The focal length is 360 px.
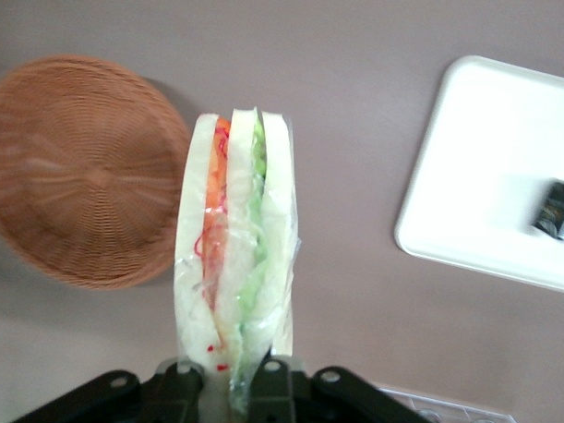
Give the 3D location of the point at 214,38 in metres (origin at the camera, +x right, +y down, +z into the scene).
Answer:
(-0.085, -0.219, 0.456)

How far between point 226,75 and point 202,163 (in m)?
0.374

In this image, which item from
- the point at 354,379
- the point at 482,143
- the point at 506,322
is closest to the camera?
the point at 354,379

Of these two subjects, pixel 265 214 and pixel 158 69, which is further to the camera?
pixel 158 69

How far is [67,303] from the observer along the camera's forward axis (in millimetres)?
553

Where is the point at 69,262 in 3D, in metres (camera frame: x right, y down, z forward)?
(-0.294, 0.071, 0.495)

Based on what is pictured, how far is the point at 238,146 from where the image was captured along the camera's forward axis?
130mm

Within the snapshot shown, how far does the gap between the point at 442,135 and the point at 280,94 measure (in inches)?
8.65

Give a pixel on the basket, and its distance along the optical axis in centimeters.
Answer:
[81, 169], 48.3 centimeters

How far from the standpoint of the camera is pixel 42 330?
1.857ft

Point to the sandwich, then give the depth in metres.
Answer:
(233, 243), 0.118 metres

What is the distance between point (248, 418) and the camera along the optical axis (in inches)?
3.28

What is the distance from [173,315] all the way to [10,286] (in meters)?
0.253

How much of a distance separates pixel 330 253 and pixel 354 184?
105mm

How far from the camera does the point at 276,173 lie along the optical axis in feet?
0.416

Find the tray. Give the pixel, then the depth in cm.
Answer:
(477,177), 48.0 cm

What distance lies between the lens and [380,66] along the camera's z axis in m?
0.455

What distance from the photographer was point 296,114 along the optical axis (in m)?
0.473

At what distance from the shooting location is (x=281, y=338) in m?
0.122

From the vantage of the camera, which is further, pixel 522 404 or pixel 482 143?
pixel 522 404
